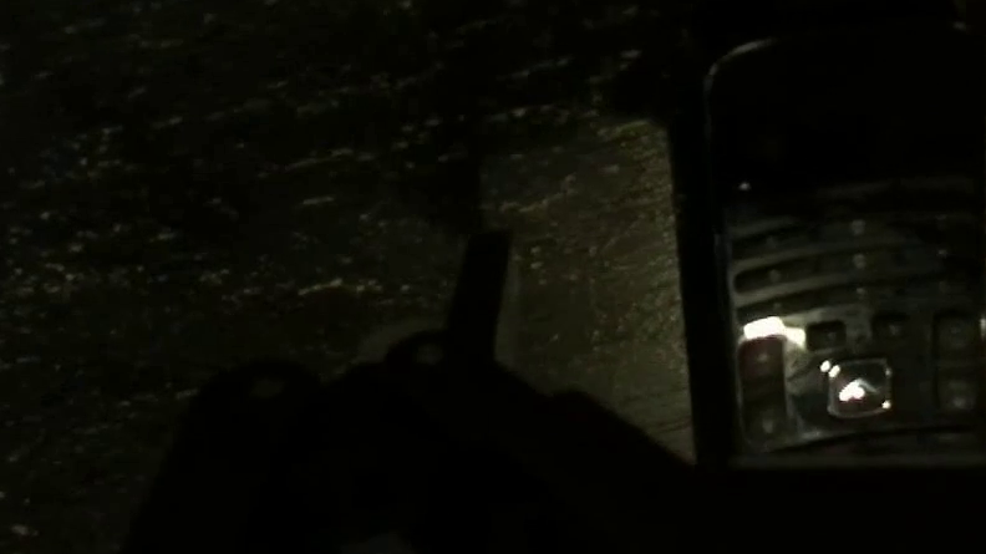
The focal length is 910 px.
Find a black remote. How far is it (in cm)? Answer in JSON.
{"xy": [833, 171], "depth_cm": 15.9}
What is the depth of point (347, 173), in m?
0.176
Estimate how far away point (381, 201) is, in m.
0.178
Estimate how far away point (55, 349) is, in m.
0.180
